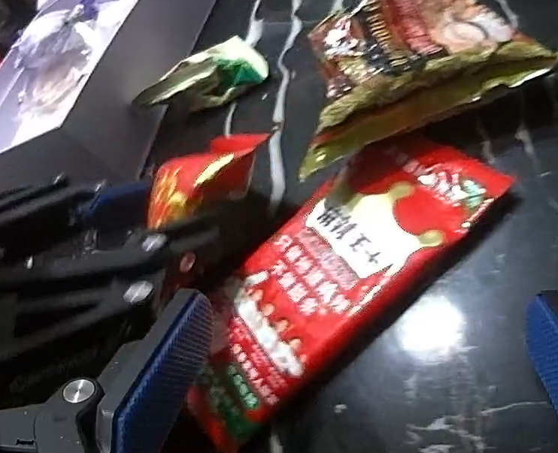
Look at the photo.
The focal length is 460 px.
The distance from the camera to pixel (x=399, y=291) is 139 mm.
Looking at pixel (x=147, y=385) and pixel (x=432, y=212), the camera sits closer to pixel (x=147, y=385).
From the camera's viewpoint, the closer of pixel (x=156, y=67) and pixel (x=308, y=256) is pixel (x=308, y=256).
